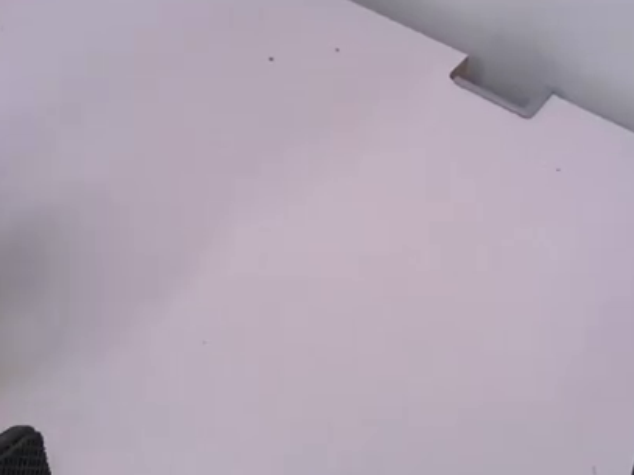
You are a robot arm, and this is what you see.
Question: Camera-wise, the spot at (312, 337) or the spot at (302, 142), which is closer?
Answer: The spot at (312, 337).

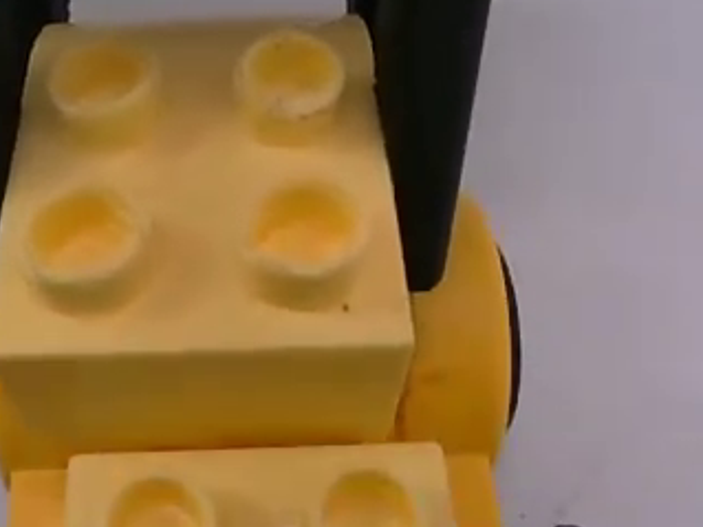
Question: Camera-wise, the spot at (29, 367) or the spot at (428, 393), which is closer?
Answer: The spot at (29, 367).

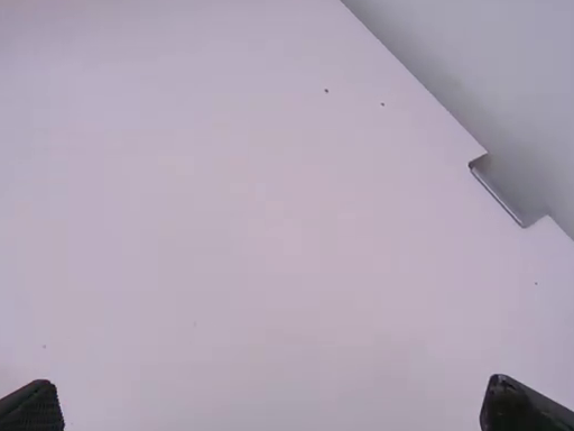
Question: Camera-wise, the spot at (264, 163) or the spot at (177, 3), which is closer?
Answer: The spot at (264, 163).

